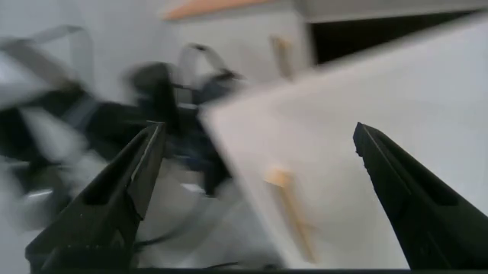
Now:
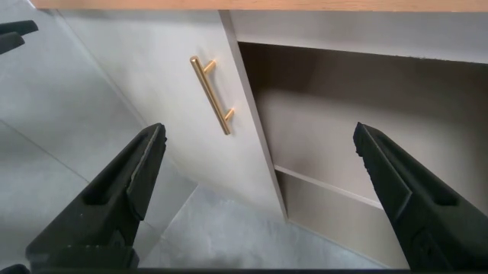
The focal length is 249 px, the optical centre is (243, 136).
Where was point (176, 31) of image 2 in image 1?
[259, 20]
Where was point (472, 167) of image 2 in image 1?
out of view
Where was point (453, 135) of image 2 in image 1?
out of view
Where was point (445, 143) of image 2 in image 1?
out of view
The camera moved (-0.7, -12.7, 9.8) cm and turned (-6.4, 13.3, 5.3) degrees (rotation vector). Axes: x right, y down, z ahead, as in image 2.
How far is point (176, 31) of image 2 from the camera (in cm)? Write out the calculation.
Match in image 1: (259, 20)
Lens distortion: small
Without the rotation = (259, 20) rotated by (6.4, -13.3, -5.3) degrees = (187, -17)
Disparity in y = -17 - 31 = -48 px
Pixels from centre = -17 - 136 = -153 px
Depth = (focal length × move down - pixels from centre × move ahead) / disparity = (249 × (-12.7) - (-153) × 9.8) / (-48) = (-3162.3 - (-1499.4)) / (-48) = -1662.9 / (-48) = 34.6 cm
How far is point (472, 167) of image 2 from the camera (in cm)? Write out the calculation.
Match in image 1: out of view, so can't triangulate
Depth by eye ≈ 42.7 cm
